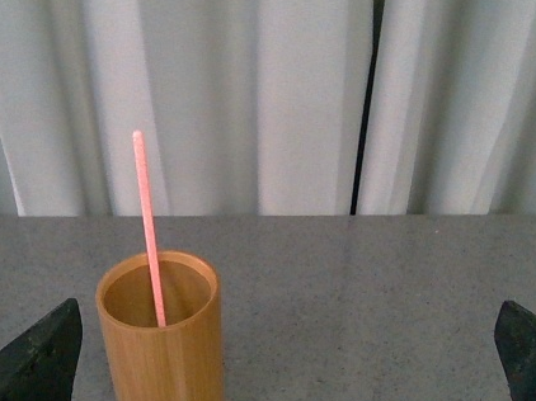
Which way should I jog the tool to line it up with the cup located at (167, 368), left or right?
Easy: left.
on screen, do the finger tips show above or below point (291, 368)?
In the picture, the finger tips are above point (291, 368).
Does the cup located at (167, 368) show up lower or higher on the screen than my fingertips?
The cup located at (167, 368) is lower in the image.
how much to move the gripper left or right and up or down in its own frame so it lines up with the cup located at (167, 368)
It's 0.052m left and 0.180m down.
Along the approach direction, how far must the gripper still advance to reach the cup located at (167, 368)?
Roughly 0.145m ahead of the tips.
